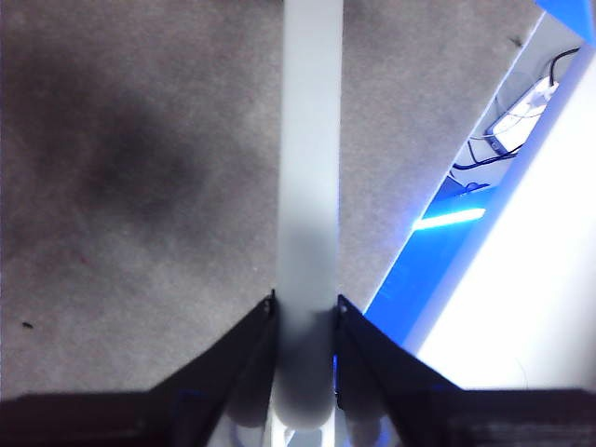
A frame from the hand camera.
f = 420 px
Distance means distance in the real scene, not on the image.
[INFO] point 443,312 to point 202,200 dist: 6.2 inches
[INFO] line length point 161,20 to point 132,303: 6.0 inches
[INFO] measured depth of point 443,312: 10.1 inches
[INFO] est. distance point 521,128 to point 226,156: 41.8 inches
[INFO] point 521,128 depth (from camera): 42.8 inches
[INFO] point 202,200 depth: 9.1 inches
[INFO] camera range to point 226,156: 9.2 inches
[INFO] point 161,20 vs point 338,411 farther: point 161,20
